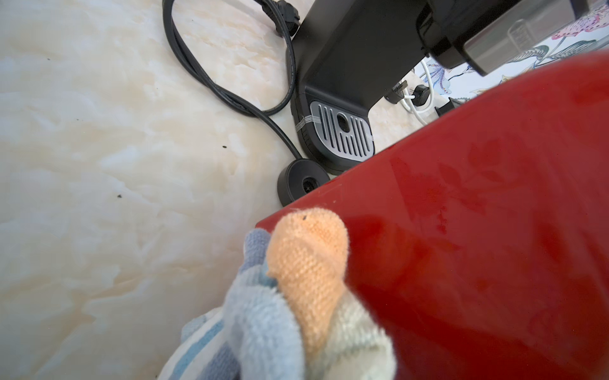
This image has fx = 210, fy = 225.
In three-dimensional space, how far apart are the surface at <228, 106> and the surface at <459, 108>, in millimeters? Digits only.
197
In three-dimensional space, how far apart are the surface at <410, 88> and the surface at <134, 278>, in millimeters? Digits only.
593
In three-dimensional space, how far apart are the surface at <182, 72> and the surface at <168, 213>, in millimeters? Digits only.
130
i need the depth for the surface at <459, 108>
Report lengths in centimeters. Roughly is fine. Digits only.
7
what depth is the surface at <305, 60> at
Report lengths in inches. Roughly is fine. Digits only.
10
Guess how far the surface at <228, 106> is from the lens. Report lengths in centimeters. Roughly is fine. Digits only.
21
